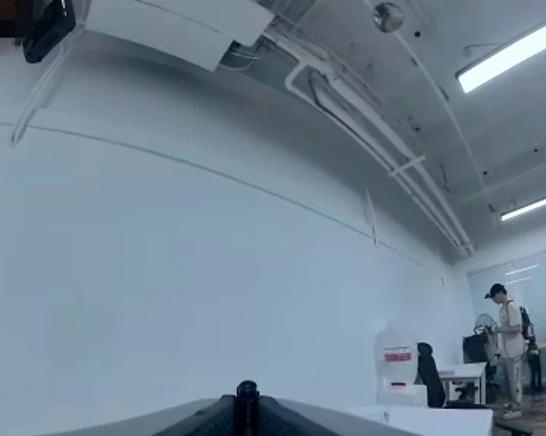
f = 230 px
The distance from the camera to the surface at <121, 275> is 0.7 m.
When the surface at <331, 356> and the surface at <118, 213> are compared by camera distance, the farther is the surface at <331, 356>.
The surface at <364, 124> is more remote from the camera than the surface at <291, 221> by 0.4 m.
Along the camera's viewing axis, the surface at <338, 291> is 1.5 m out.
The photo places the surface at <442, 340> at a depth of 2.7 m.
